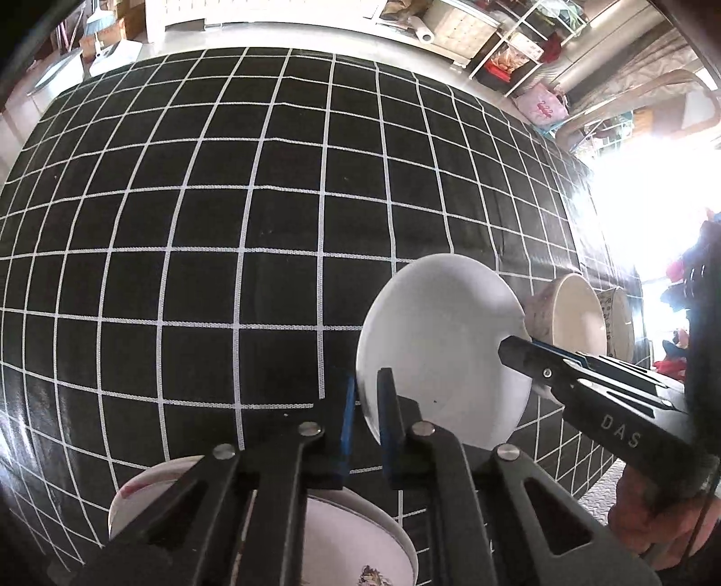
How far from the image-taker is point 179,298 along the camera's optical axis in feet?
0.477

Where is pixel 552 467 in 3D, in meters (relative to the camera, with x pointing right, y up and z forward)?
(0.217, -0.191, 0.220)

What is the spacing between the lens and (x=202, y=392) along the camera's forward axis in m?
0.140

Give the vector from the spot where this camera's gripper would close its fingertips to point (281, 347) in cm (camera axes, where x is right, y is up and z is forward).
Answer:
(-5.1, 0.7, 3.2)

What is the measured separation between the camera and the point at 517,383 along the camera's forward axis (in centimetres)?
14.9

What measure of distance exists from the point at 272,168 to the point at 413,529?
11.86 inches

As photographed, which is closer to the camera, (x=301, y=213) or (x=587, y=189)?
(x=301, y=213)

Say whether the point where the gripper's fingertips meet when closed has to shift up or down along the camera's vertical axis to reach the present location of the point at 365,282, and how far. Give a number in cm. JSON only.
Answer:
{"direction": "up", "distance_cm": 4.8}

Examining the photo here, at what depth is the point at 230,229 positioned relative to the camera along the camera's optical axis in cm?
16.4

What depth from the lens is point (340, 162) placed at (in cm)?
20.1

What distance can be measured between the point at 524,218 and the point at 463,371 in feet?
0.691

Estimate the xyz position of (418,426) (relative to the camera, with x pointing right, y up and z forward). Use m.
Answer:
(0.017, -0.038, 0.078)

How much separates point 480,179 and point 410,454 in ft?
0.900

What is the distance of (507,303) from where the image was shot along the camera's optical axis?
157mm

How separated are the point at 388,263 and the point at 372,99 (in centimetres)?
18.6

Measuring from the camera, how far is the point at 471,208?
23.8 centimetres

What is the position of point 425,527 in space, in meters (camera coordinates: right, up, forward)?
(0.049, -0.183, 0.164)

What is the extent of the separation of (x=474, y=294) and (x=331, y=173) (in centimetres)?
13.7

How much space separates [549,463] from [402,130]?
390mm

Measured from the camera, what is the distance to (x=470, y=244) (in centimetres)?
22.8

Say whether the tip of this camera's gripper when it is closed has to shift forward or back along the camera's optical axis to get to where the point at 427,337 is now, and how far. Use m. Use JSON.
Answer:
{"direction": "forward", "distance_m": 0.030}

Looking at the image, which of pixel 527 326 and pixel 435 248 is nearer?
pixel 527 326

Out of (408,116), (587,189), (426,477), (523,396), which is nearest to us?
(426,477)

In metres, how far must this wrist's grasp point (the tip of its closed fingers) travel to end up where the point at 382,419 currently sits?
0.044

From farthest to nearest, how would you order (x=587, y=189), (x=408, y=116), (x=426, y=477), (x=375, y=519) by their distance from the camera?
(x=587, y=189) → (x=408, y=116) → (x=375, y=519) → (x=426, y=477)

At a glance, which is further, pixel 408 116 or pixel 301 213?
pixel 408 116

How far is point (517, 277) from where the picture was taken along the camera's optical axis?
24.2 cm
